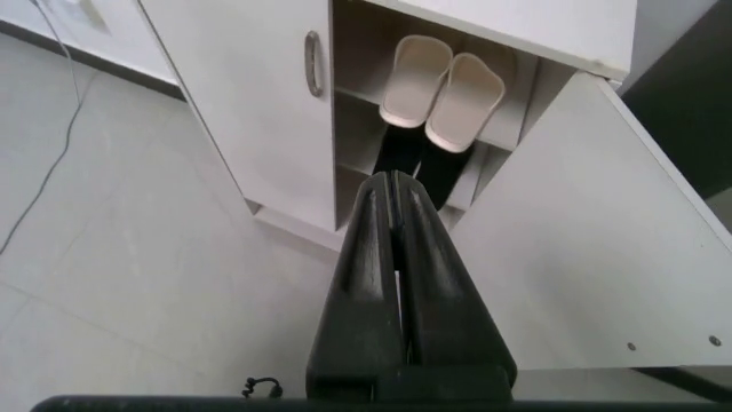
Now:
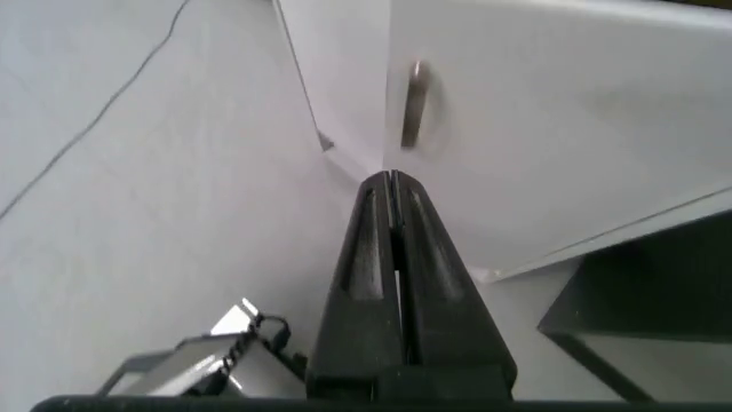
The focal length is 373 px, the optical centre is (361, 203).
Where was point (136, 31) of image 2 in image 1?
[28, 151]
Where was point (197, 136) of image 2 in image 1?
[123, 235]
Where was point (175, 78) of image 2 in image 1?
[84, 186]
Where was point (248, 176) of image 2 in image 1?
[186, 258]
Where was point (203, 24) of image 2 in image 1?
[101, 130]
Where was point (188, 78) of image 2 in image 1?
[98, 183]
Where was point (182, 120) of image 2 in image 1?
[103, 224]
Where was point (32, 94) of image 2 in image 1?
out of view
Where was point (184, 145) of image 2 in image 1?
[111, 247]
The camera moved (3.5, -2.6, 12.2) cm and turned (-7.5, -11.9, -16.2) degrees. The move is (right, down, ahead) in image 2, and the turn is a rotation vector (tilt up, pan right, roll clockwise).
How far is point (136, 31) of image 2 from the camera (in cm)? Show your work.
In image 1: (28, 151)
Lens distortion: small
Without the rotation = (28, 151) rotated by (7.5, 11.9, 16.2) degrees = (166, 39)
Disparity in x = 166 - 136 = 30 px
Pixels from centre = 166 - 361 = -195 px
Depth = (focal length * move right - pixels from centre * move ahead) / disparity = (373 * 3.5 - (-195) * 12.2) / 30 = (1305.5 - (-2379)) / 30 = 3684.5 / 30 = 122.8 cm
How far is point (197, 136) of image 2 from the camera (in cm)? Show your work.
In image 1: (123, 235)
Lens distortion: small
Without the rotation = (123, 235) rotated by (7.5, 11.9, 16.2) degrees = (225, 135)
Disparity in x = 225 - 197 = 28 px
Pixels from centre = 225 - 361 = -136 px
Depth = (focal length * move right - pixels from centre * move ahead) / disparity = (373 * 3.5 - (-136) * 12.2) / 28 = (1305.5 - (-1659.2)) / 28 = 2964.7 / 28 = 105.9 cm
